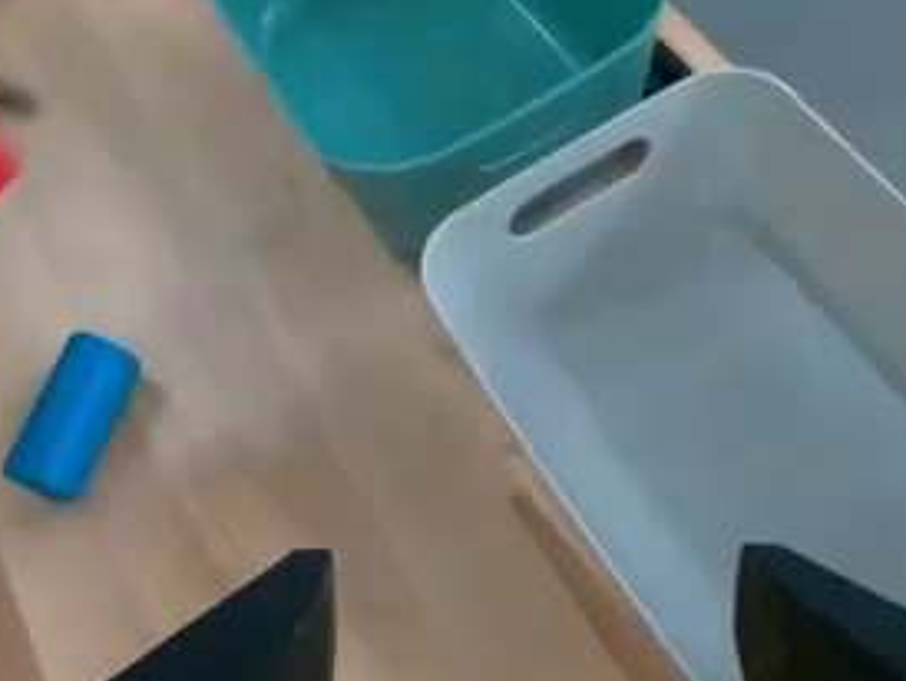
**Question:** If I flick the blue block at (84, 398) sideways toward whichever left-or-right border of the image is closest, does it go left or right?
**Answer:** left

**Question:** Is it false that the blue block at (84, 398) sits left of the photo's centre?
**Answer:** no

